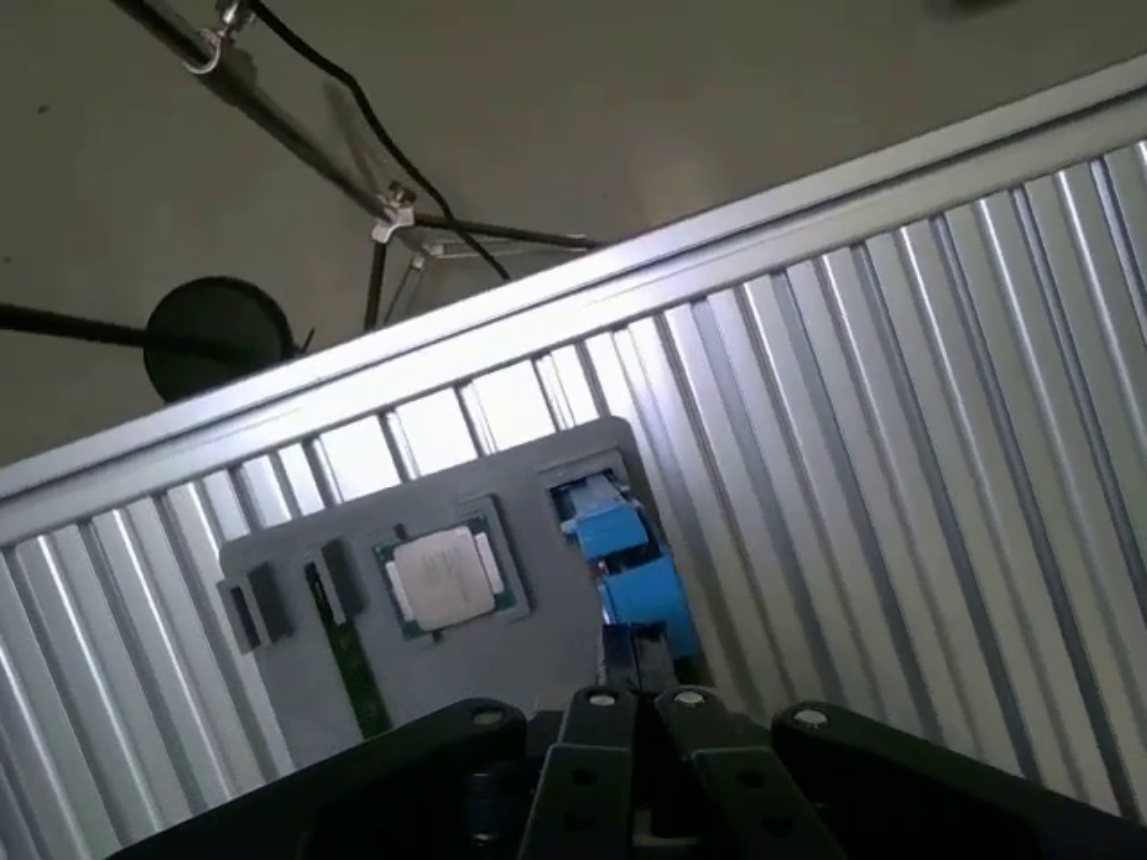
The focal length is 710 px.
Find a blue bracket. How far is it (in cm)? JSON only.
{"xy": [638, 590], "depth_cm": 18.4}
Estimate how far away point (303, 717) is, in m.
0.339
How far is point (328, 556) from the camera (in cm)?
32.0
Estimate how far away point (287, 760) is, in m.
0.346
